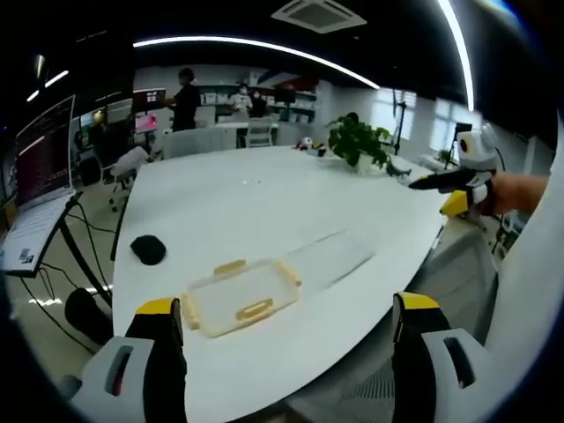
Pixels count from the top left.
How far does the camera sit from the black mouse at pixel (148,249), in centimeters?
30.0 centimeters.
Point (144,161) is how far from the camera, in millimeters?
Close to 1959 millimeters.
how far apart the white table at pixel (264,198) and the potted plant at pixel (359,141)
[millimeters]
It comes to 594 millimeters.
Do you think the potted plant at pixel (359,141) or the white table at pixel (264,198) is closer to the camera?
That's the white table.
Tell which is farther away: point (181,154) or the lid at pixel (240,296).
My answer is point (181,154).
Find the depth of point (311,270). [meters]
It's about 0.353 meters away.
